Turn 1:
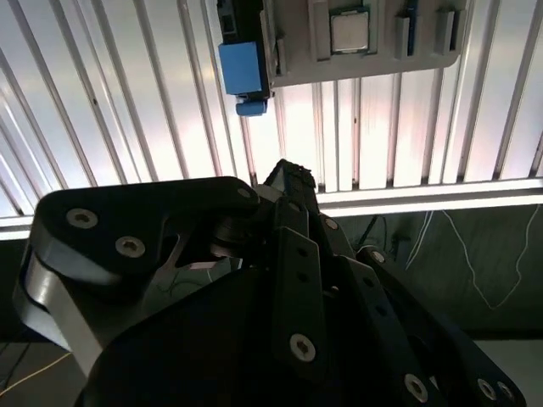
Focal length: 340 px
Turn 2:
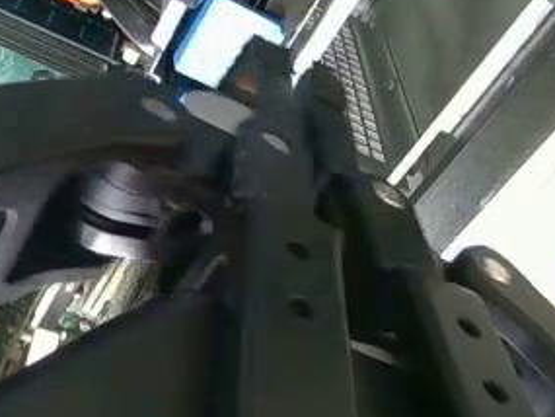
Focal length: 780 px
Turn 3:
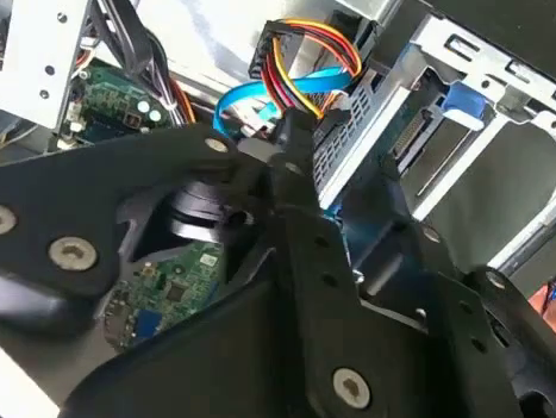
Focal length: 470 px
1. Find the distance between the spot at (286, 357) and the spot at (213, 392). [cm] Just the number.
1.2
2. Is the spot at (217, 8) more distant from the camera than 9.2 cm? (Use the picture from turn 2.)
Yes
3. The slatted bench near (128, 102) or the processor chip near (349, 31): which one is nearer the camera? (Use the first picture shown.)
processor chip
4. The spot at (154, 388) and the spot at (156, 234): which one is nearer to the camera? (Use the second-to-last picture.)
spot at (154, 388)
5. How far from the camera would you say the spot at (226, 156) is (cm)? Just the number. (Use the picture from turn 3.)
11.0
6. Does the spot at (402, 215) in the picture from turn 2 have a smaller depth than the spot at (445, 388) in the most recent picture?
No
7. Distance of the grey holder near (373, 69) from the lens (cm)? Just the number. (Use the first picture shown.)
32.3
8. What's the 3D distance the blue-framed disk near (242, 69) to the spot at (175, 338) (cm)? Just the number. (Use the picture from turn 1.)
15.7
